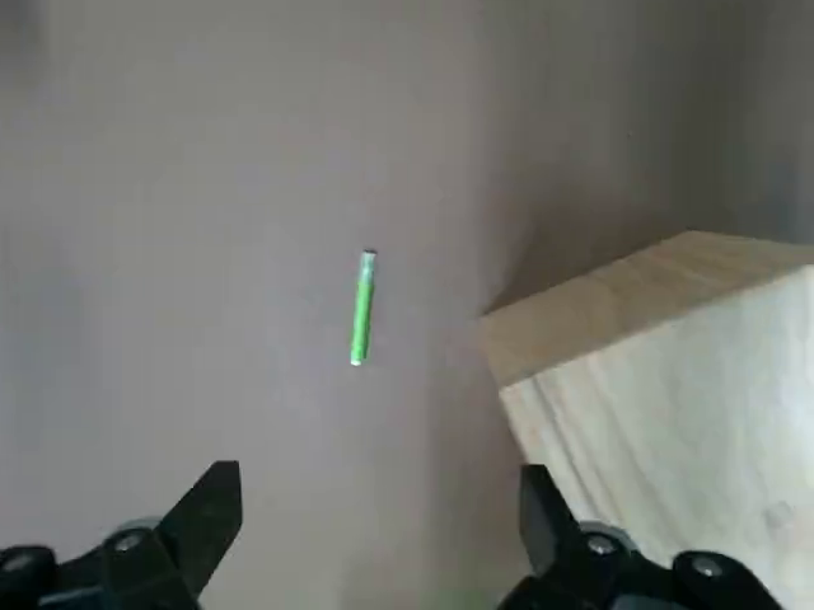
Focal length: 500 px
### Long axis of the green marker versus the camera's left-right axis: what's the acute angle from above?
83°

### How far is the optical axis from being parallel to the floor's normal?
12°

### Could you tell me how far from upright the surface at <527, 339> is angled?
0°

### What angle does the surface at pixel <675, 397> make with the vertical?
88°

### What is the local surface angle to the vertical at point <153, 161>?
90°

